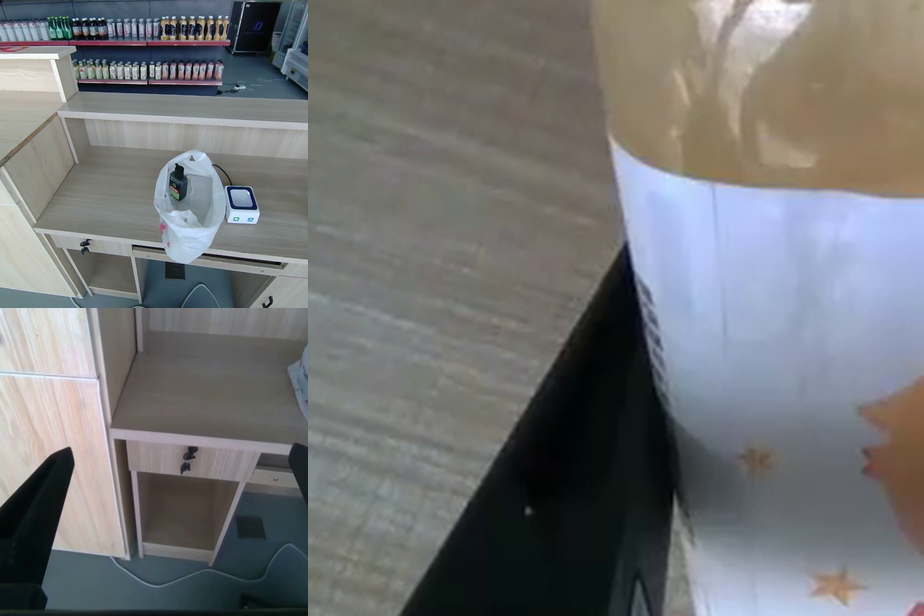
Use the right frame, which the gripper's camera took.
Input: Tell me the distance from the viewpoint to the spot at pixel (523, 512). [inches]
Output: Approximately 3.2 inches
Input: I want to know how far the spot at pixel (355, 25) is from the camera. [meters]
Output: Approximately 0.222 meters
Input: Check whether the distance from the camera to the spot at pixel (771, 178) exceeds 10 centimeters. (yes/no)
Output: No
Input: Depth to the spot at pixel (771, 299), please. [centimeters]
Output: Approximately 7.2 centimeters
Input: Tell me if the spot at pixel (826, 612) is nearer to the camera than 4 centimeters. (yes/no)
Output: No
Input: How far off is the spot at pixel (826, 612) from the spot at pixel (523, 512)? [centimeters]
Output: Approximately 3.6 centimeters
